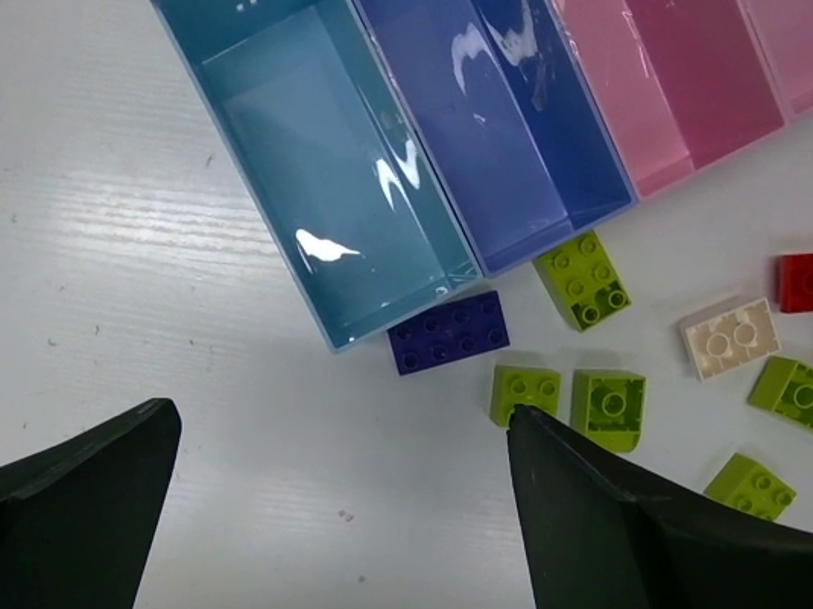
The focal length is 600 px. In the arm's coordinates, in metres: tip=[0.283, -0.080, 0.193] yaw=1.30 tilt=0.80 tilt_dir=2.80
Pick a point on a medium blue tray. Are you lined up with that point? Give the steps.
Medium blue tray: at (277, 53)
Spot straight below the gripper: (328, 349)
Offset right in the image ≈ -0.027 m
Offset up in the image ≈ 0.154 m
Image right, in the arm's axes = (cos(yaw), sin(yaw)) = (cos(1.30), sin(1.30)) = (0.267, 0.964)
Image up, in the arm's axes = (-sin(yaw), cos(yaw)) = (-0.964, 0.267)
Move = offset right × image right + offset up × image up = -0.027 × (0.267, 0.964) + 0.154 × (-0.964, 0.267) = (-0.156, 0.015) m
Target = tip + move = (0.283, -0.080) + (-0.156, 0.015) = (0.127, -0.065) m
Length of the move = √((-0.156)² + 0.015²) = 0.157 m
Lined up (within 0.02 m)? 0.157 ≥ 0.02, so no
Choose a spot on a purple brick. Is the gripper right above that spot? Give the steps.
Purple brick: at (462, 328)
Spot straight below the gripper: (328, 349)
Offset right in the image ≈ 0.072 m
Offset up in the image ≈ 0.012 m
Image right, in the arm's axes = (cos(yaw), sin(yaw)) = (cos(1.30), sin(1.30)) = (0.267, 0.964)
Image up, in the arm's axes = (-sin(yaw), cos(yaw)) = (-0.964, 0.267)
Move = offset right × image right + offset up × image up = 0.072 × (0.267, 0.964) + 0.012 × (-0.964, 0.267) = (0.008, 0.073) m
Target = tip + move = (0.283, -0.080) + (0.008, 0.073) = (0.291, -0.007) m
Length of the move = √(0.008² + 0.073²) = 0.073 m
Lined up (within 0.02 m)? 0.073 ≥ 0.02, so no
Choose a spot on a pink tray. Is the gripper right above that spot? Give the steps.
Pink tray: at (669, 53)
Spot straight below the gripper: (328, 349)
Offset right in the image ≈ 0.172 m
Offset up in the image ≈ 0.154 m
Image right, in the arm's axes = (cos(yaw), sin(yaw)) = (cos(1.30), sin(1.30)) = (0.267, 0.964)
Image up, in the arm's axes = (-sin(yaw), cos(yaw)) = (-0.964, 0.267)
Move = offset right × image right + offset up × image up = 0.172 × (0.267, 0.964) + 0.154 × (-0.964, 0.267) = (-0.103, 0.207) m
Target = tip + move = (0.283, -0.080) + (-0.103, 0.207) = (0.180, 0.127) m
Length of the move = √((-0.103)² + 0.207²) = 0.231 m
Lined up (within 0.02 m)? 0.231 ≥ 0.02, so no
